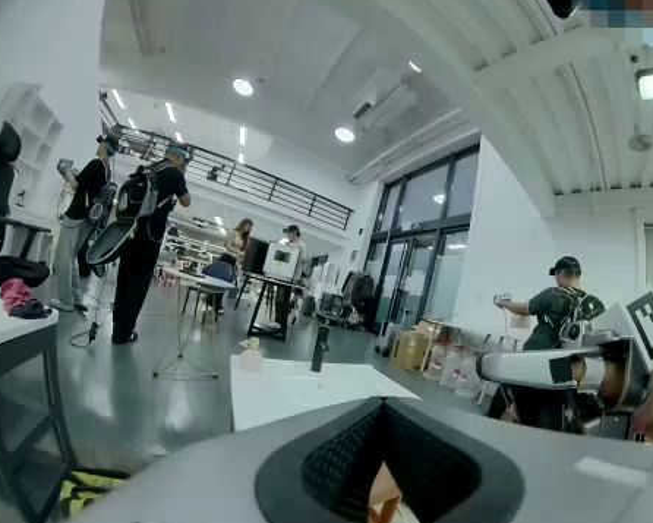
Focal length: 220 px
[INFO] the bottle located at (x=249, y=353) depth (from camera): 2.2 ft
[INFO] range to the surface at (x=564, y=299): 3.2 ft
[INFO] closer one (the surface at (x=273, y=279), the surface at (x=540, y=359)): the surface at (x=540, y=359)
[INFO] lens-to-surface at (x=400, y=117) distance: 16.1 ft
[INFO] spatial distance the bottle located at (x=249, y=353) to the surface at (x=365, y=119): 18.9 ft
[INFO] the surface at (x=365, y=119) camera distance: 16.1 ft
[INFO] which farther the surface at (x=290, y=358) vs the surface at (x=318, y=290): the surface at (x=318, y=290)
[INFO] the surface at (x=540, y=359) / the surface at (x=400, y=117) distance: 20.5 ft
